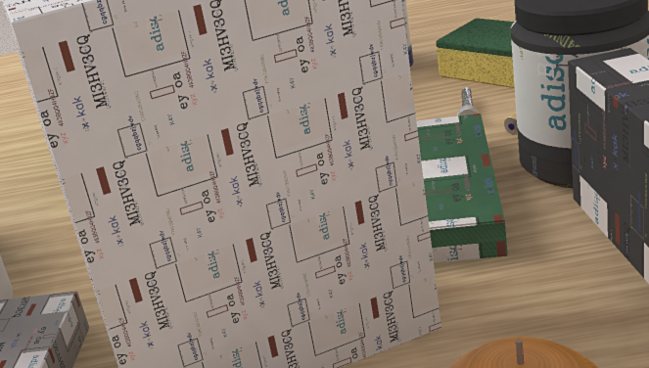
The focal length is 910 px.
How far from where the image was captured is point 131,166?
379 millimetres

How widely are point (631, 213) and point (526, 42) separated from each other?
129 millimetres

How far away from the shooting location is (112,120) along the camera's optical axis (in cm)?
36.8

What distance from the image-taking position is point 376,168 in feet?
1.399

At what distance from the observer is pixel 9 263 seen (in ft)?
2.017

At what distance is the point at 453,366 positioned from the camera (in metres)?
0.359

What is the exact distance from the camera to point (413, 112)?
42.3cm

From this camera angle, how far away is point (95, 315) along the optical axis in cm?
54.1

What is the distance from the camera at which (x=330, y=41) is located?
39.3cm

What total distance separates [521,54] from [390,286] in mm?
193

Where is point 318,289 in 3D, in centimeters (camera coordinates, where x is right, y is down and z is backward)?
(-0.3, 5.0, -43.9)

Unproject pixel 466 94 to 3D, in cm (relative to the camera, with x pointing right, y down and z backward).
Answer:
(11.1, -7.0, -72.2)

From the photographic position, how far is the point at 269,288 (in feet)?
1.404

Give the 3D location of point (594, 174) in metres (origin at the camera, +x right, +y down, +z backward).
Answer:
(0.155, -0.005, -0.530)
